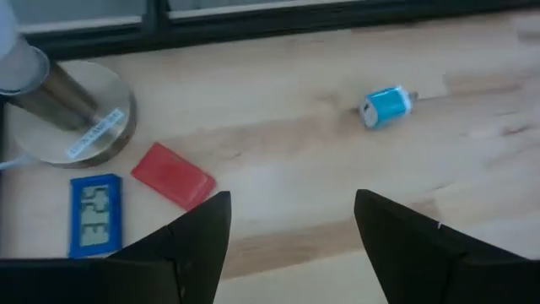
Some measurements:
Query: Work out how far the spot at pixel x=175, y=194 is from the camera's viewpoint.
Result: 23.0 cm
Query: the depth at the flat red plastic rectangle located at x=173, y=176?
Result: 23.5 cm
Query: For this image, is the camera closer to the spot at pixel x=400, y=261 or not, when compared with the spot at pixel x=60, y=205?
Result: Yes
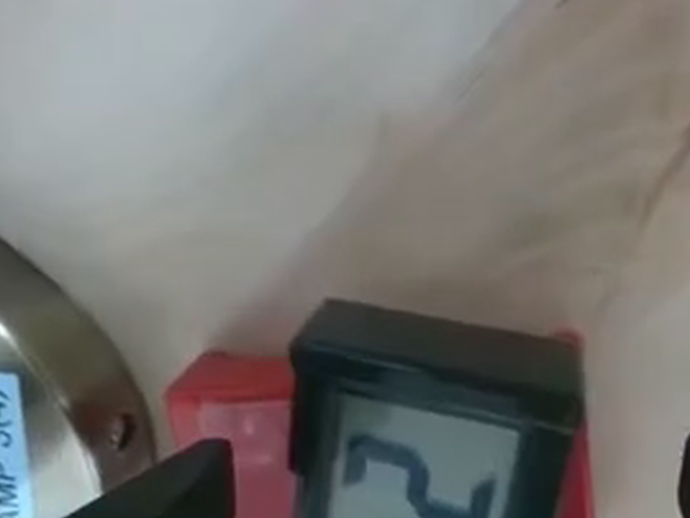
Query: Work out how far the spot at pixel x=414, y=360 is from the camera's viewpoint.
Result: 9.7 cm
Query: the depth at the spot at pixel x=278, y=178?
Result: 13.2 cm
